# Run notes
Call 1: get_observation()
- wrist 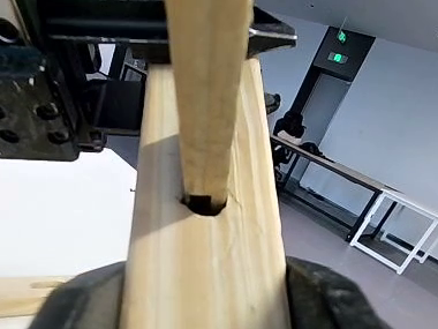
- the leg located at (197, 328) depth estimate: 3.0 in
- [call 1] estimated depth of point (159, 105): 4.7 in
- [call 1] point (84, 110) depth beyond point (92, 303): 3.3 in
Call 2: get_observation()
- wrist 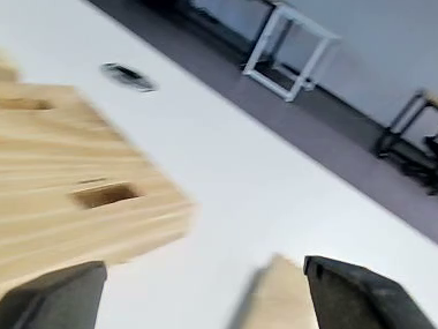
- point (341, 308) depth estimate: 3.0 in
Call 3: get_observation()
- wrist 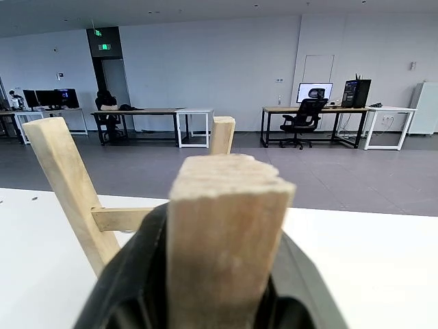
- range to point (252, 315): 2.5 in
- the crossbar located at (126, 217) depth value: 6.6 in
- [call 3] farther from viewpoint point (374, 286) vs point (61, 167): point (374, 286)
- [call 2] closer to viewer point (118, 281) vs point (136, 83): point (118, 281)
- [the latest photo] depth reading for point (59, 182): 5.9 in
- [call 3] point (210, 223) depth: 2.3 in
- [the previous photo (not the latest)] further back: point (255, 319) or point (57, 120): point (57, 120)
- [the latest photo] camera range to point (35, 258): 12.3 in
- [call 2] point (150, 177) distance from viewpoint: 8.6 in
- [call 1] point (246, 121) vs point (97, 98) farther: point (97, 98)
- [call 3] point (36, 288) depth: 10.5 in
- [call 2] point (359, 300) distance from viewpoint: 2.7 in
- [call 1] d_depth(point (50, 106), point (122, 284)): 1.8 in
